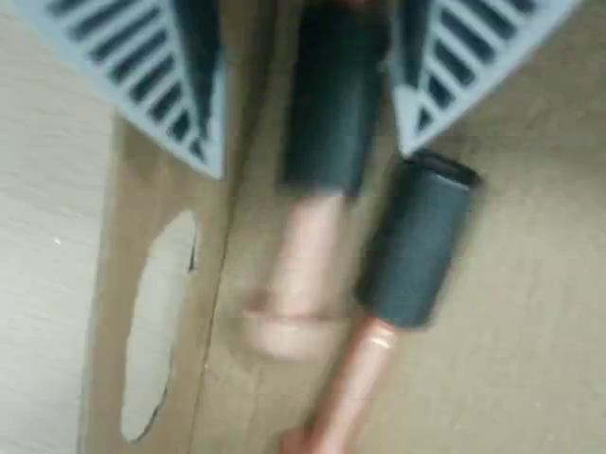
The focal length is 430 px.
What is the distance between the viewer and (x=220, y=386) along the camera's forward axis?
149mm

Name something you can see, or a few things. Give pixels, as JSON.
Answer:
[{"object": "black sleeve", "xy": [331, 95]}, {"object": "copper shank", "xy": [303, 274]}]

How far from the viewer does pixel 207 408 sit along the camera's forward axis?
149 mm

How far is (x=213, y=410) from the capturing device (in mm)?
149

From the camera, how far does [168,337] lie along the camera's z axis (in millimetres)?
154
